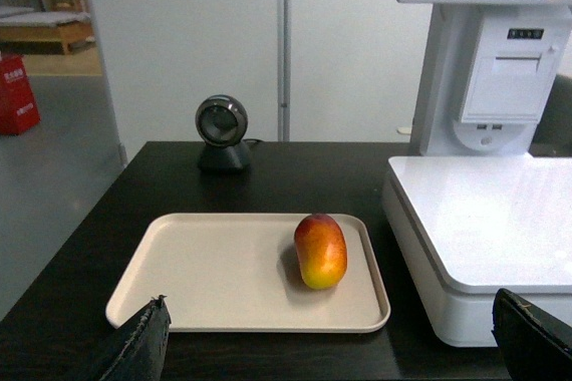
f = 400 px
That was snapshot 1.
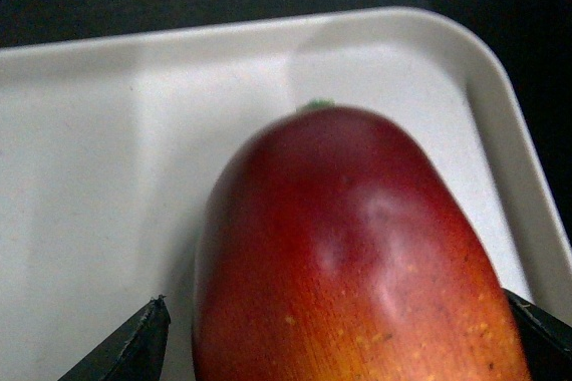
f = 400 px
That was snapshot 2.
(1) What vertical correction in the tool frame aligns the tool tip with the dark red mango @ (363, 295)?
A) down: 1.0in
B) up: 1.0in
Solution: B
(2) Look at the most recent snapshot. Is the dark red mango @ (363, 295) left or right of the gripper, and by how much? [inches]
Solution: Right: 0.1in
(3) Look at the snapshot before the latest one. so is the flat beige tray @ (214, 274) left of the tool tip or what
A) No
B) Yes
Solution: B
